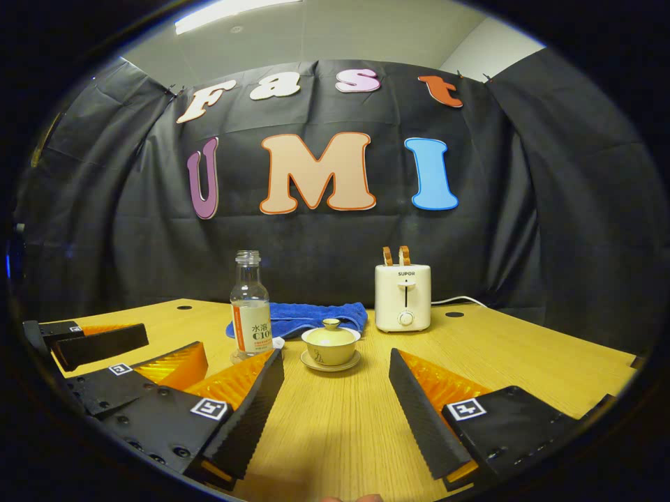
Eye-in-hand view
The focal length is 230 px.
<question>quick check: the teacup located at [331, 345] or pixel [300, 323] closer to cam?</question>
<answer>The teacup located at [331, 345].</answer>
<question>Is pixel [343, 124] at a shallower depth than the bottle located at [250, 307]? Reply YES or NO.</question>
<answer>NO</answer>
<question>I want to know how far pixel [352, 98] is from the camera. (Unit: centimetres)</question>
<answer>Roughly 69.5 cm from the viewpoint.</answer>
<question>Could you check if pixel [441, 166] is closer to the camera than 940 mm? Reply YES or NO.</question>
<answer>YES</answer>
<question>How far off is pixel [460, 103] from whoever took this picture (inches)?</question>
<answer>Pixel [460, 103] sits about 26.3 in away.</answer>
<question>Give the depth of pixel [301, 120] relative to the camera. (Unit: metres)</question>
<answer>The camera is 0.699 m from pixel [301, 120].</answer>
